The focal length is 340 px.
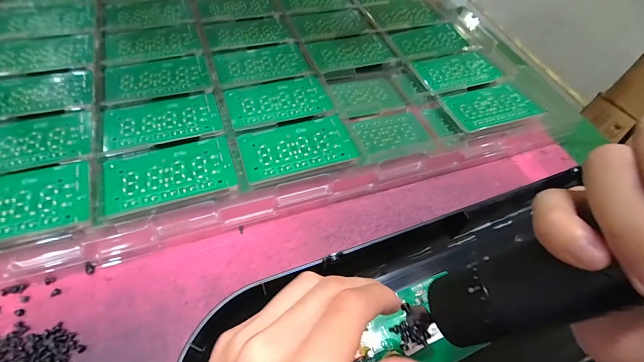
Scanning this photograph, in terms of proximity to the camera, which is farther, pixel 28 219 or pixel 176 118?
pixel 176 118

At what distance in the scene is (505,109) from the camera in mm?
389

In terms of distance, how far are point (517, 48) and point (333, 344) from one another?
2562mm

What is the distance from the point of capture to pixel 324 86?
1.264 feet

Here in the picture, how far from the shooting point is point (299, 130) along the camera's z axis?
0.342m

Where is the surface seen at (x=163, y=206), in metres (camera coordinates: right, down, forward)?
(-0.131, 0.021, 0.279)

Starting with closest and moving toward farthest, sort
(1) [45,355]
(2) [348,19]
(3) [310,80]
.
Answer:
(1) [45,355] → (3) [310,80] → (2) [348,19]

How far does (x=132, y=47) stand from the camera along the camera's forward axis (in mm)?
398

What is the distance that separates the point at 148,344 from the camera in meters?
0.240

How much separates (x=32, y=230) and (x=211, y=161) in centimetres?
14.0

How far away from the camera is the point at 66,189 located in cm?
27.5

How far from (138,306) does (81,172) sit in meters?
0.125

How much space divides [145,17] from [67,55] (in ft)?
0.354

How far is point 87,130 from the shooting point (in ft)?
1.042

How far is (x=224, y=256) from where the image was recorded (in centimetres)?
28.2

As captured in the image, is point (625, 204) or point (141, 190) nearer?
point (625, 204)

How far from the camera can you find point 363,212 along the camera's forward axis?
0.320 meters

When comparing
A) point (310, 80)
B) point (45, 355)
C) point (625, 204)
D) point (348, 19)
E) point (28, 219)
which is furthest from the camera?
point (348, 19)

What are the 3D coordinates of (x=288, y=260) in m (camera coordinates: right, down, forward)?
(-0.028, 0.068, 0.285)

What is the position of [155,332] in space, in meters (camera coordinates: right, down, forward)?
(-0.121, 0.110, 0.244)

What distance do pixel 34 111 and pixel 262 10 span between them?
0.303m

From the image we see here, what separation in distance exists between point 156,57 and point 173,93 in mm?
69
